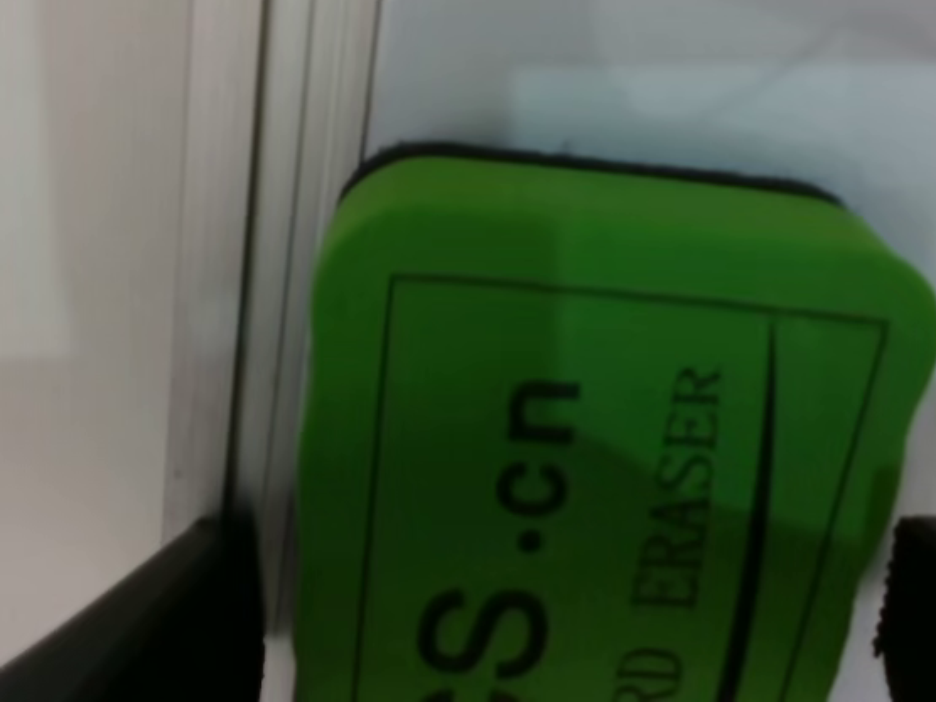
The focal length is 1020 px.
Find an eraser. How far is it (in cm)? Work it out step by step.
Position in the image: (607, 448)
Opposite edges: (303, 416), (899, 472)
Size in pixels = sqrt((899 - 303)^2 + (472 - 416)^2) = 599 px
Real size ≈ 5.4 cm
Distance from the camera = focal length * real size / size in pixels = 1020 * 5.4 / 599 = 9.2 cm
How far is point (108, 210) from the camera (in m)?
0.099
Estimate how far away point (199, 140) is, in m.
0.097
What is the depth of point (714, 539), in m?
0.096
